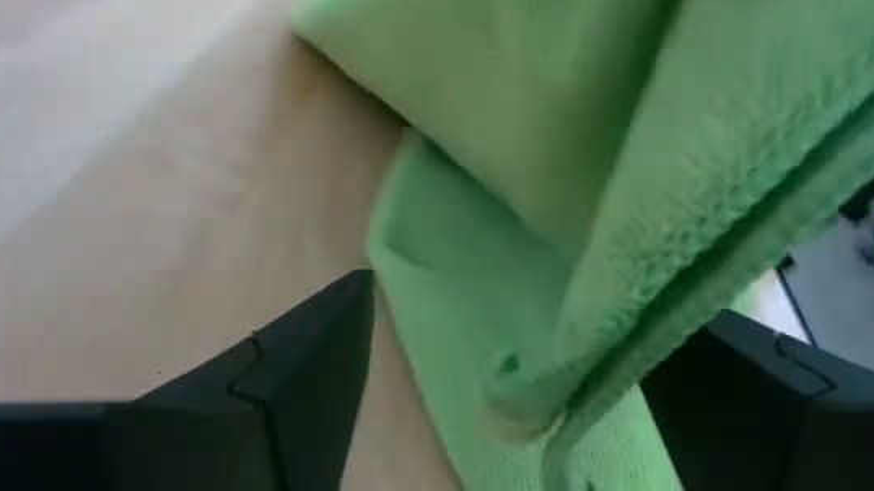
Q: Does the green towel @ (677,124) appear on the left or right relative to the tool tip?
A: Right
